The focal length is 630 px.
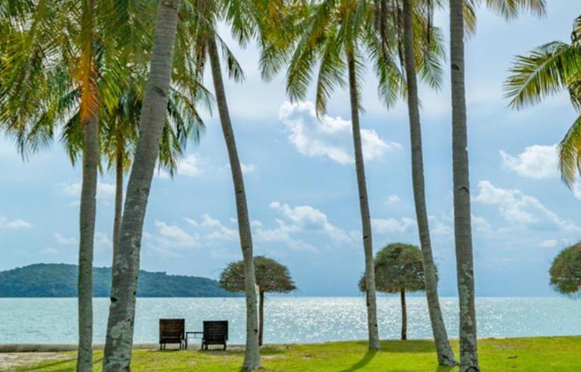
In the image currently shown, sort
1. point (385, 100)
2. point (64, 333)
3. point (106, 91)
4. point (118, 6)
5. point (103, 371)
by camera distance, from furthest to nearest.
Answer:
1. point (64, 333)
2. point (385, 100)
3. point (106, 91)
4. point (118, 6)
5. point (103, 371)

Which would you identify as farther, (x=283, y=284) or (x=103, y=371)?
(x=283, y=284)

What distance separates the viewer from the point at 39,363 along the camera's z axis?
59.0 ft

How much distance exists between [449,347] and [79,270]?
8.53m

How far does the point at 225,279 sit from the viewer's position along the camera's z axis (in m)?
24.9

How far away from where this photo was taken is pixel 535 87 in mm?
17990

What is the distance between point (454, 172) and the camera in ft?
36.3

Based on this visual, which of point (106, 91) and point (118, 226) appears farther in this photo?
point (118, 226)

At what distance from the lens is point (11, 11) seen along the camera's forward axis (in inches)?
487

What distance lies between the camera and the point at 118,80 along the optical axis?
49.5 ft

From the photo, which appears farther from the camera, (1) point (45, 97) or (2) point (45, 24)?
(1) point (45, 97)

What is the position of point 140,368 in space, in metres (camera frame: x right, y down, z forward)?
(-3.64, 4.51, 16.10)

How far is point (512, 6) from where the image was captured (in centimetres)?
1560

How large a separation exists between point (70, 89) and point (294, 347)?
10.8 meters

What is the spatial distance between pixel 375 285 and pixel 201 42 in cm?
1089

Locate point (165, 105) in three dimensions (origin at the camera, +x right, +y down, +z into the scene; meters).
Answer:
(-1.59, -1.04, 8.35)

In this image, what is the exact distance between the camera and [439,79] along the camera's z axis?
21.8 meters

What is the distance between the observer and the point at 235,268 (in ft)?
82.2

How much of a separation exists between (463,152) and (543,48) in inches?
358

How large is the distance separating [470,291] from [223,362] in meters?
8.66

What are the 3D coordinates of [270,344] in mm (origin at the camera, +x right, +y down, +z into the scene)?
(-671, 5683, 22756)

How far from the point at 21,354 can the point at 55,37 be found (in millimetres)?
12516

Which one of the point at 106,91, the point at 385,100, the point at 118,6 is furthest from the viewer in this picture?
the point at 385,100
